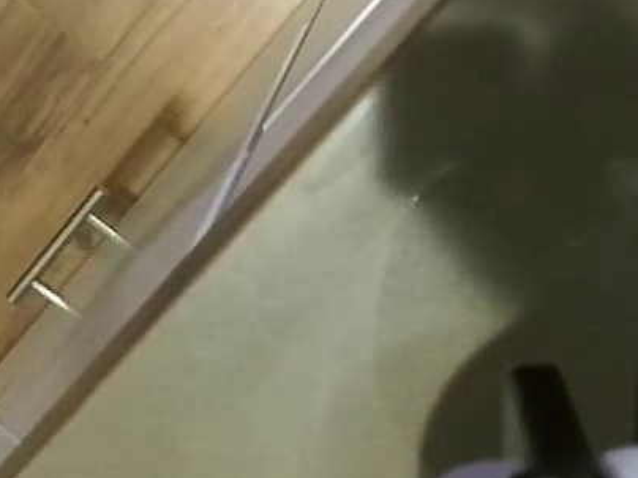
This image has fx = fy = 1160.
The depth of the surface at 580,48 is 0.21 metres.
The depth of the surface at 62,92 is 1.18 metres.
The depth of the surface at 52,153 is 1.21 metres.
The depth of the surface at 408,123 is 0.22 metres.
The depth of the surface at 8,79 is 1.18 metres.
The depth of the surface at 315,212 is 0.23 metres.
